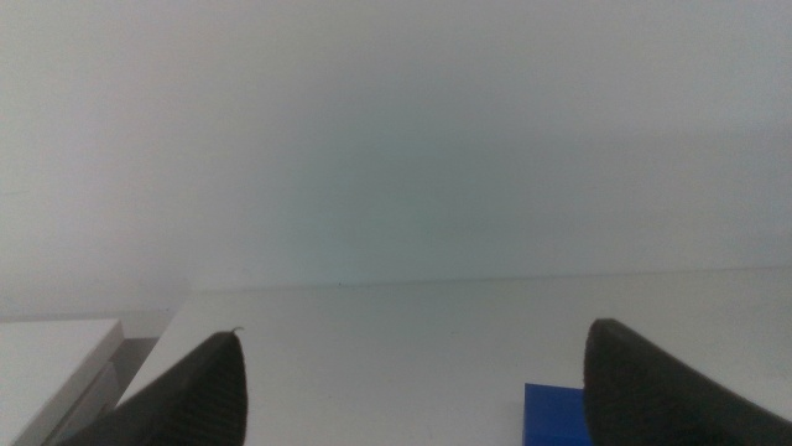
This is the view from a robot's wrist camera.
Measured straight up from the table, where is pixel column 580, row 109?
It's 197 millimetres up.
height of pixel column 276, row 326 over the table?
It's 0 millimetres up.
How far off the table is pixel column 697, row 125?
Its height is 176 millimetres.
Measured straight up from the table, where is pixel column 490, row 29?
Its height is 279 millimetres.
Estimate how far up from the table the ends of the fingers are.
The tips are 223 millimetres up.
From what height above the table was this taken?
The camera is at 293 millimetres.
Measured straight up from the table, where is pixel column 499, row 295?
Its height is 0 millimetres.
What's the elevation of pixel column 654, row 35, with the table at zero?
Its height is 269 millimetres.
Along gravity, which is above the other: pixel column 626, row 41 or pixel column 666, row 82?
It's pixel column 626, row 41.
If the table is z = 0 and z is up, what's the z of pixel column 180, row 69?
Its height is 248 millimetres.
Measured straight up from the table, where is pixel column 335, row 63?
It's 251 millimetres up.
